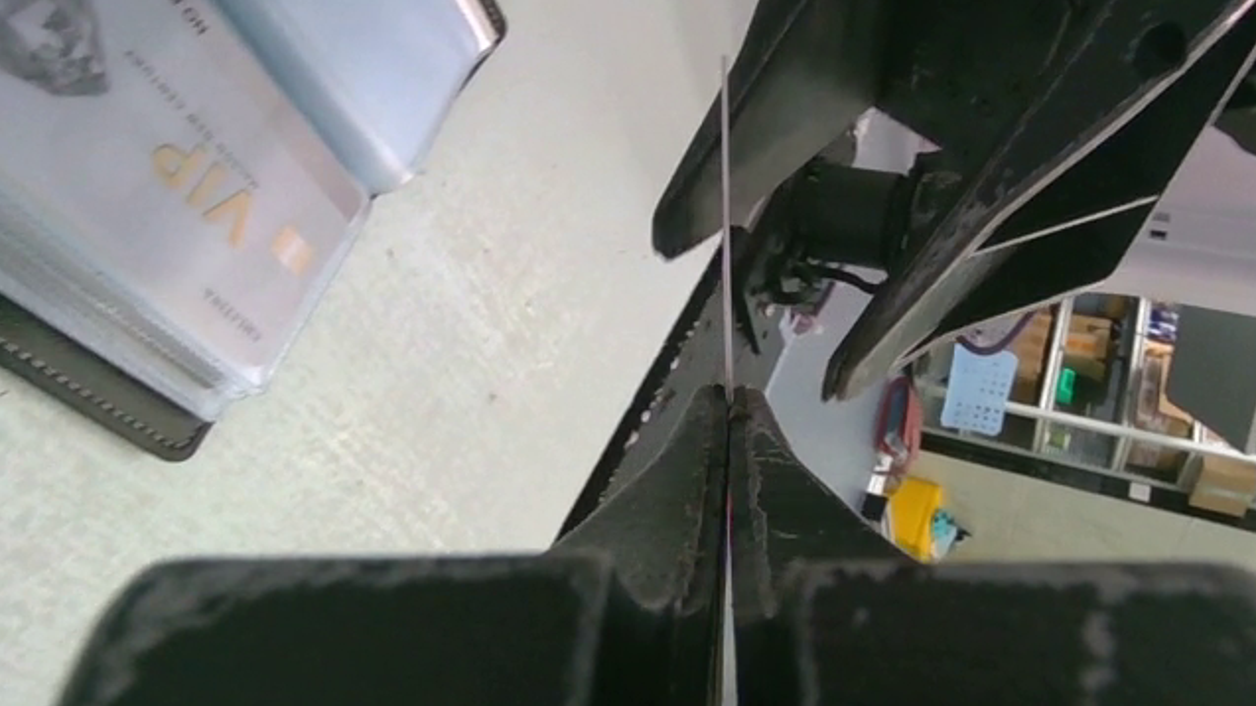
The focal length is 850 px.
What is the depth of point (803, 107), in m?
0.191
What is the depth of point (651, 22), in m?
0.363
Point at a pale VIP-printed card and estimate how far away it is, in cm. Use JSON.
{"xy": [91, 87], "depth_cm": 15.6}
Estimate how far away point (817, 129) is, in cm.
20.2
